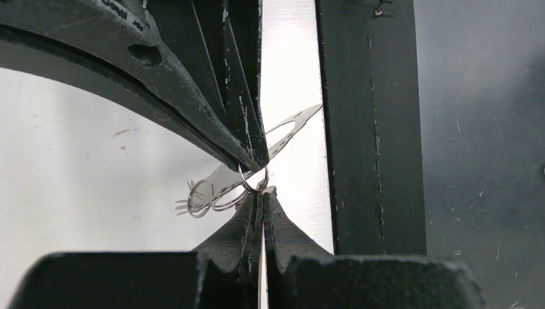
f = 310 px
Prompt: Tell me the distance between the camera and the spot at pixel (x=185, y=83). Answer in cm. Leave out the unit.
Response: 9.6

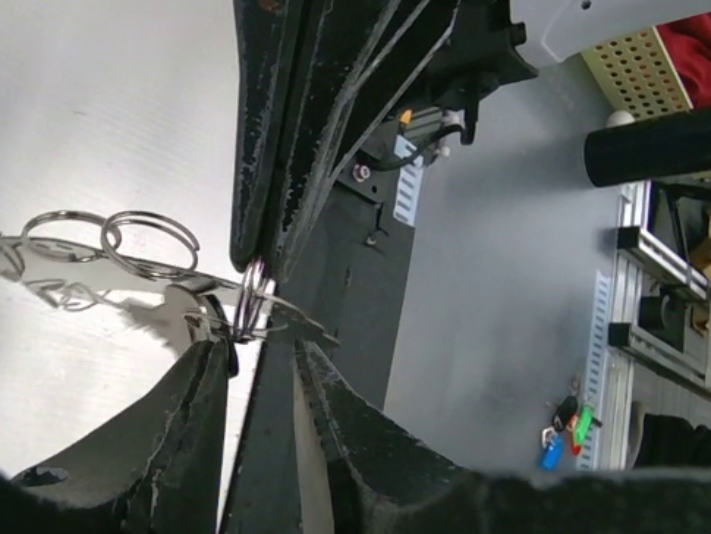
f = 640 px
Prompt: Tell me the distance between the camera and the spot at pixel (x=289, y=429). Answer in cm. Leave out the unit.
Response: 45.4

